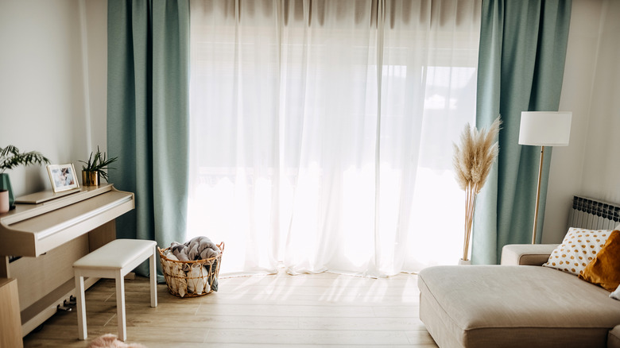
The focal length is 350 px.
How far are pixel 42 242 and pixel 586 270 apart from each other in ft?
10.1

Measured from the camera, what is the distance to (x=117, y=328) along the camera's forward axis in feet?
7.33

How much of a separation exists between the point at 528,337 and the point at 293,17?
2745 millimetres

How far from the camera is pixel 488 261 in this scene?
119 inches

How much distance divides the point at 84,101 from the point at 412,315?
3104 millimetres

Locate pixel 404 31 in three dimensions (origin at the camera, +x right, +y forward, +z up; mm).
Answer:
(813, 2984, 1221)

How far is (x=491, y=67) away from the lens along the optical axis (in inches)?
115

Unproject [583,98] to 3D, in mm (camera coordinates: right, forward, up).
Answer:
(2434, 3100, 668)

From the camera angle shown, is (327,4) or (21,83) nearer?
(21,83)

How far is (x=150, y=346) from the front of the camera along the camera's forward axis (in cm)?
205

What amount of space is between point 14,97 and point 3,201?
769 millimetres

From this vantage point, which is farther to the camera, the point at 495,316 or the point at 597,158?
the point at 597,158

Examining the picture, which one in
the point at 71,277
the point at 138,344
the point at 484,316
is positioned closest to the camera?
the point at 484,316

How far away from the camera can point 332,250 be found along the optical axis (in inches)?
126

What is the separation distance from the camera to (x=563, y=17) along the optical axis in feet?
9.59

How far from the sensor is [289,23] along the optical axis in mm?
2949

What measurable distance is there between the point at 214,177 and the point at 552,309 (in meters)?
2.53

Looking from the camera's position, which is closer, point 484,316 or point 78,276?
point 484,316

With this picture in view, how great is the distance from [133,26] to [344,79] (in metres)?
1.76

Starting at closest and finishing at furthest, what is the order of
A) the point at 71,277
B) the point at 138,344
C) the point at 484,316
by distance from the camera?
the point at 484,316
the point at 138,344
the point at 71,277

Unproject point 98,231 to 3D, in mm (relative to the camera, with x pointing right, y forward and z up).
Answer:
(-1730, 2859, -473)

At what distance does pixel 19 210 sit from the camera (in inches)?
78.0

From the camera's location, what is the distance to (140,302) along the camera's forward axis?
2.57m
